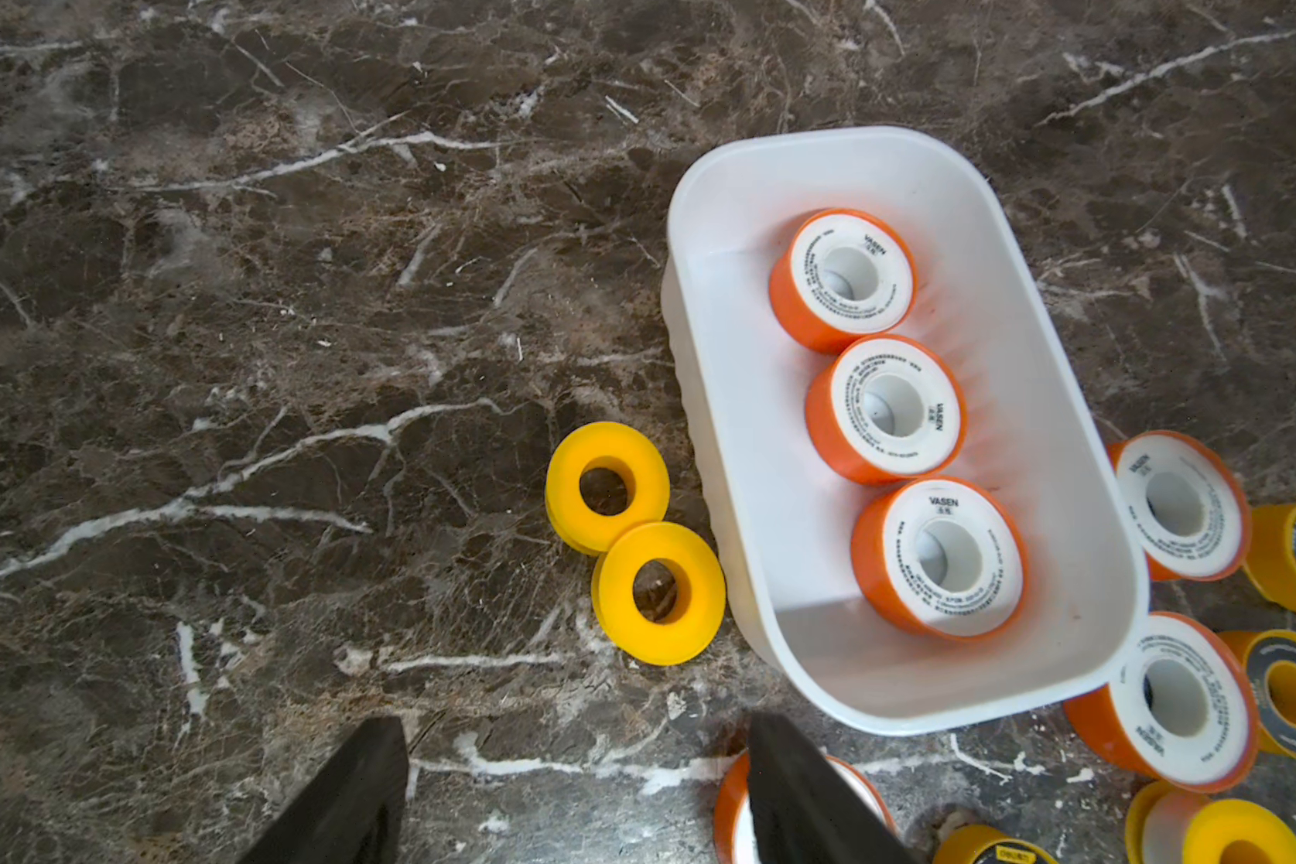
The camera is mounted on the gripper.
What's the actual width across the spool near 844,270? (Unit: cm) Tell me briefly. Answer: Looks like 6.7cm.
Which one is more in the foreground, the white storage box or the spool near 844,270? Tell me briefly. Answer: The white storage box, it seems.
